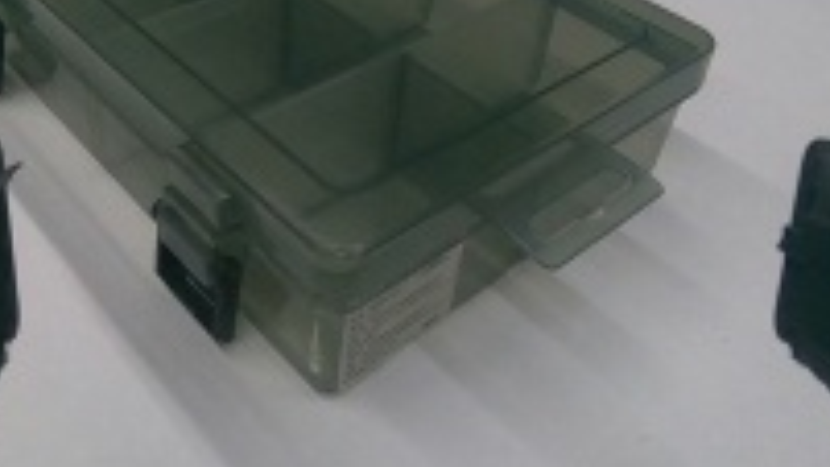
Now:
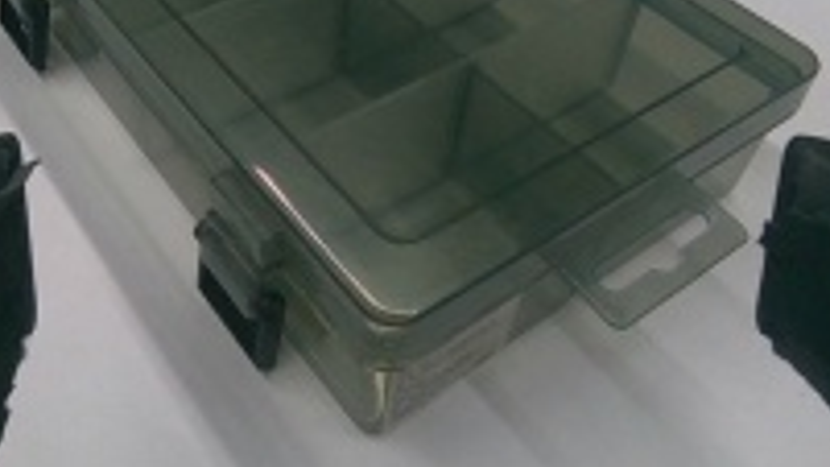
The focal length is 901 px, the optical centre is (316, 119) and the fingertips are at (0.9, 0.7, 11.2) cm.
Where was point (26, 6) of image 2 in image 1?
out of view
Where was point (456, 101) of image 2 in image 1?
[393, 84]
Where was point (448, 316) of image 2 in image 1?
[393, 255]
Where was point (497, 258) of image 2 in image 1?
[436, 203]
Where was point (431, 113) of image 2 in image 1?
[372, 94]
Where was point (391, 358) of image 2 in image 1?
[341, 298]
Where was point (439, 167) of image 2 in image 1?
[380, 133]
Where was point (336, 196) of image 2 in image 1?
[286, 159]
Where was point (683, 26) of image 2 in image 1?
[589, 19]
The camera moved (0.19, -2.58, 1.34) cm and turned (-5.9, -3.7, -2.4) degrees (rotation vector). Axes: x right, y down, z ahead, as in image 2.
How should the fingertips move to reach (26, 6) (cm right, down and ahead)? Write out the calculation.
Same point in image 1: out of view, so can't triangulate
Estimated depth ≈ 24.7 cm
Right of the camera = (x - centre x) * depth / focal length = (26 - 316) * 24.7 / 901 = -8.0 cm
Down from the camera = (y - centre y) * depth / focal length = (6 - 119) * 24.7 / 901 = -3.1 cm
From the fingertips = (right, down, depth) - fingertips = (-8.0, -3.1, 24.7) - (0.9, 0.7, 11.2) = (-8.9, -3.8, 13.5) cm
Is that point where the fingertips would close? no
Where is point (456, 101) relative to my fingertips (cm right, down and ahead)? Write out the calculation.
Same point in image 1: (393, 84)
Lens distortion: small
Without the rotation = (393, 84) rotated by (5.9, 3.7, 2.4) degrees = (456, -6)
Parallax in y = -6 - 101 = -107 px
Pixels from centre = -6 - 119 = -125 px
Depth = (focal length * move down - pixels from centre * move ahead) / parallax = (901 * (-2.58) - (-125) * 1.34) / (-107) = (-2324.58 - (-167.5)) / (-107) = -2157.08 / (-107) = 20.2 cm
Right of the camera = (x - centre x) * depth / focal length = (456 - 316) * 20.2 / 901 = 3.1 cm
Down from the camera = (y - centre y) * depth / focal length = (101 - 119) * 20.2 / 901 = -0.4 cm
From the fingertips = (right, down, depth) - fingertips = (3.1, -0.4, 20.2) - (0.9, 0.7, 11.2) = (2.2, -1.1, 9.0) cm
Is that point where the fingertips would close? no
